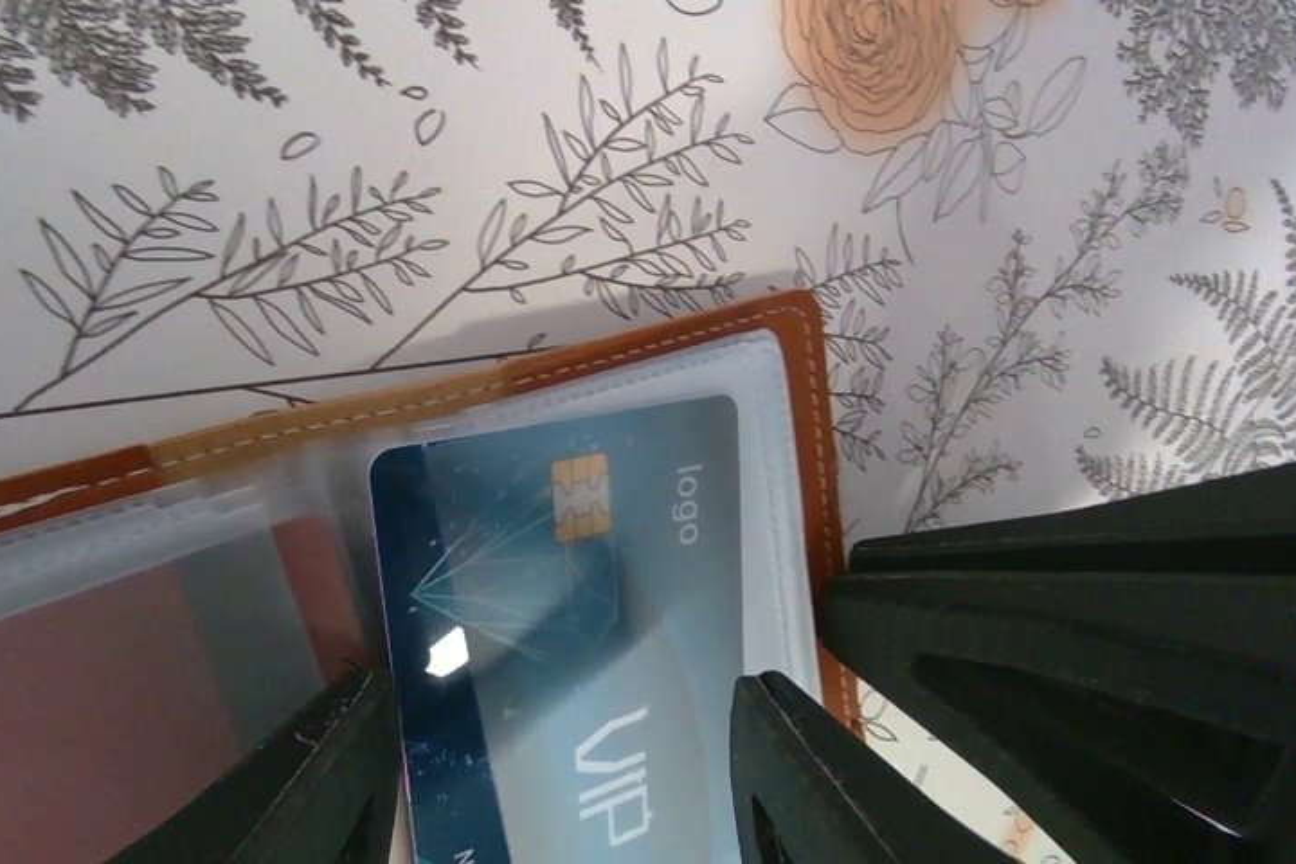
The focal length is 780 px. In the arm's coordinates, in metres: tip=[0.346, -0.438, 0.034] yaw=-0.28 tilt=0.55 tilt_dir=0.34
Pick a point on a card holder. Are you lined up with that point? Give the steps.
Card holder: pixel (98, 575)
Where the gripper would land: (537, 681)
Offset right in the image ~ -0.050 m
Offset up in the image ~ 0.019 m
Image right, in the arm's axes = (cos(yaw), sin(yaw)) = (cos(-0.28), sin(-0.28)) = (0.961, -0.276)
Image up, in the arm's axes = (-sin(yaw), cos(yaw)) = (0.276, 0.961)
Move = offset right * image right + offset up * image up = -0.050 * (0.961, -0.276) + 0.019 * (0.276, 0.961) = (-0.043, 0.032) m
Goal = tip + move = (0.346, -0.438) + (-0.043, 0.032) = (0.303, -0.406) m
Distance to move = sqrt((-0.043)**2 + 0.032**2) = 0.054 m
Lined up (within 0.02 m)? 0.054 >= 0.02, so no
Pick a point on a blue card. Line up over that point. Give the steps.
Blue card: pixel (558, 526)
Where the gripper would land: (537, 681)
Offset right in the image ~ 0.003 m
Offset up in the image ~ 0.021 m
Image right, in the arm's axes = (cos(yaw), sin(yaw)) = (cos(-0.28), sin(-0.28)) = (0.961, -0.276)
Image up, in the arm's axes = (-sin(yaw), cos(yaw)) = (0.276, 0.961)
Move = offset right * image right + offset up * image up = 0.003 * (0.961, -0.276) + 0.021 * (0.276, 0.961) = (0.009, 0.019) m
Goal = tip + move = (0.346, -0.438) + (0.009, 0.019) = (0.355, -0.419) m
Distance to move = sqrt(0.009**2 + 0.019**2) = 0.021 m
Lined up before moving (within 0.02 m)? 0.021 >= 0.02, so no
